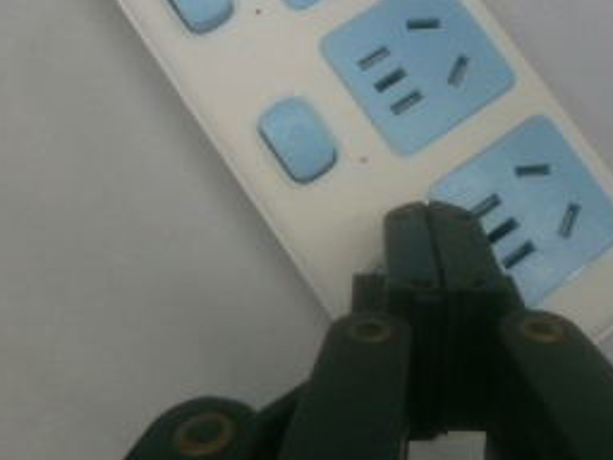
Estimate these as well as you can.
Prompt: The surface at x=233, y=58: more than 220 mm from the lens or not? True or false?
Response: false

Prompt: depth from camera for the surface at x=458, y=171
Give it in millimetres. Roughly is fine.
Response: around 109 mm

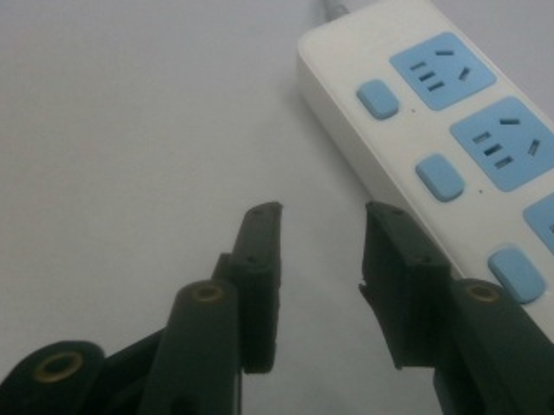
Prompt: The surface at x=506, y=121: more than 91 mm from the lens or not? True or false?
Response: true

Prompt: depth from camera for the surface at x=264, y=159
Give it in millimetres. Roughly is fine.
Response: around 178 mm

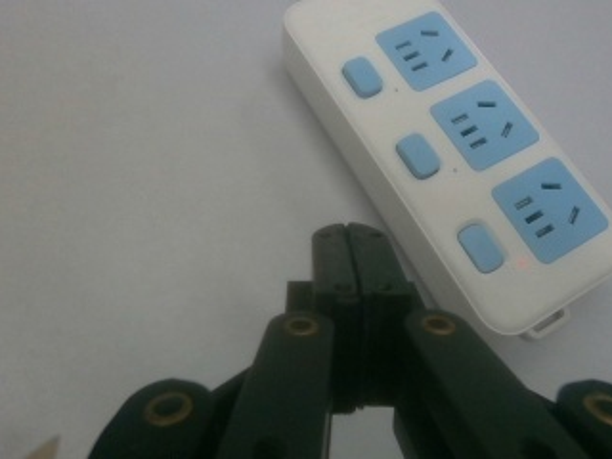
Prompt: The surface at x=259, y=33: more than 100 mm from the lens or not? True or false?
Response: true

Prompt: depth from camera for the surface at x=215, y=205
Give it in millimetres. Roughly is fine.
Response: around 182 mm

